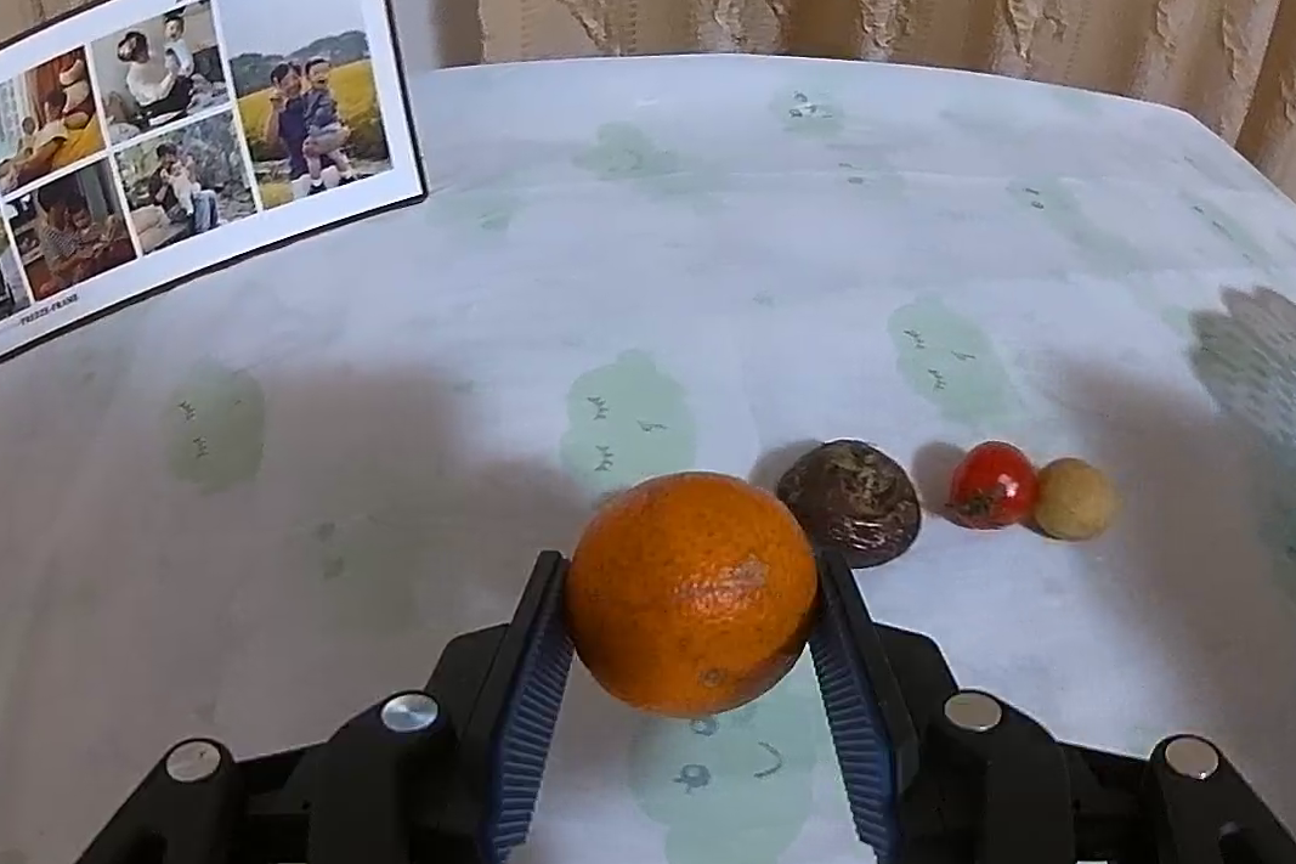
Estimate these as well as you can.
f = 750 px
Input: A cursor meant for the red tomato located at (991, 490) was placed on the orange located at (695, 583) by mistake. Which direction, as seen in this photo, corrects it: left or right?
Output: Right.
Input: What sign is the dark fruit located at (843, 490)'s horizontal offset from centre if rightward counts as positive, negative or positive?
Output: Positive.
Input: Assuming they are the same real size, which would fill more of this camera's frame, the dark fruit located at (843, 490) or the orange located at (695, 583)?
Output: The orange.
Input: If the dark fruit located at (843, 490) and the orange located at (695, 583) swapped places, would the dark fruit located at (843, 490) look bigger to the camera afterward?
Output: Yes.
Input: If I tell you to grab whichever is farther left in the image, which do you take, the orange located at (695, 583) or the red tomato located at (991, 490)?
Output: The orange.
